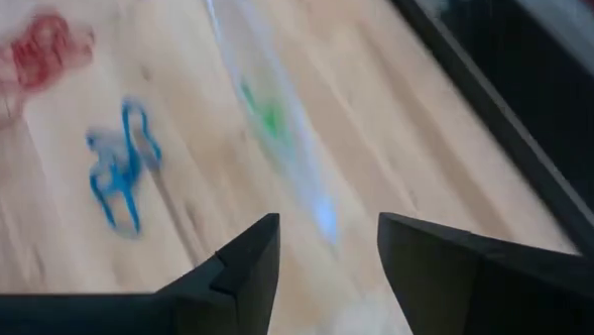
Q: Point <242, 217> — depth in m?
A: About 0.325 m
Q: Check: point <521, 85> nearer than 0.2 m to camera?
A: No
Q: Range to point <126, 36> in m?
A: About 0.378 m
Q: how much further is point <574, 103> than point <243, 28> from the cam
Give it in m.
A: About 0.194 m
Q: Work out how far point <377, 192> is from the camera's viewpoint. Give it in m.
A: About 0.348 m
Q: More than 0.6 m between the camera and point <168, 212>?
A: No
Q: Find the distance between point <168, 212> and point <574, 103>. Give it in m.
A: About 0.706 m
